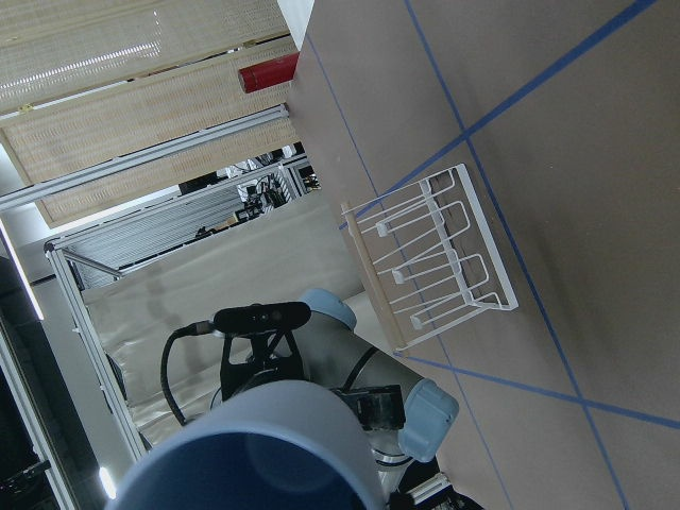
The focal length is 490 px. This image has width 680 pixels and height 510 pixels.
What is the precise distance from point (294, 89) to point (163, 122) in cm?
67.2

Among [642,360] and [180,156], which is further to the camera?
[180,156]

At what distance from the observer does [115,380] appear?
1763mm

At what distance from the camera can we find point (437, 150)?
2.468 ft

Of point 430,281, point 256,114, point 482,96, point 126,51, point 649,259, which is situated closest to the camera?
point 649,259

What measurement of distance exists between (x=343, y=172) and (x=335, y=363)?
2.437 ft

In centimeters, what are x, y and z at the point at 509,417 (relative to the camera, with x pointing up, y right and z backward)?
(-29.5, 30.5, -88.3)

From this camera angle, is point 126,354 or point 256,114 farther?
point 126,354

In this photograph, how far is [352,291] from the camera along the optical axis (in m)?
1.920

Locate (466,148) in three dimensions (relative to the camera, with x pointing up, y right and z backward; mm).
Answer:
(145, 174, -675)

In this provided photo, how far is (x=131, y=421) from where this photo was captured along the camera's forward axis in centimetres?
174.7

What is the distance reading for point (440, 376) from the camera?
1125 mm

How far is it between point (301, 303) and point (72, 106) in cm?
157.2

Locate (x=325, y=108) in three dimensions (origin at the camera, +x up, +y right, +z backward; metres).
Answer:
(0.333, -0.034, -1.130)

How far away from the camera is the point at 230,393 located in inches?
17.14

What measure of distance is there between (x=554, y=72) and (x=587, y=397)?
421mm

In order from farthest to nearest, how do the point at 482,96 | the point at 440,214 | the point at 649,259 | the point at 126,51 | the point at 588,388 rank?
1. the point at 126,51
2. the point at 440,214
3. the point at 588,388
4. the point at 482,96
5. the point at 649,259

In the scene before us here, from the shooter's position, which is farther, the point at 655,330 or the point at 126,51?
the point at 126,51

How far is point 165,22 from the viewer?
172.5cm

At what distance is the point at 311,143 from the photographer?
1345 millimetres

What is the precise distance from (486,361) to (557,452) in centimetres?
18.1

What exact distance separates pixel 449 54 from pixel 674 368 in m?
0.441

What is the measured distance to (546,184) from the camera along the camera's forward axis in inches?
22.03
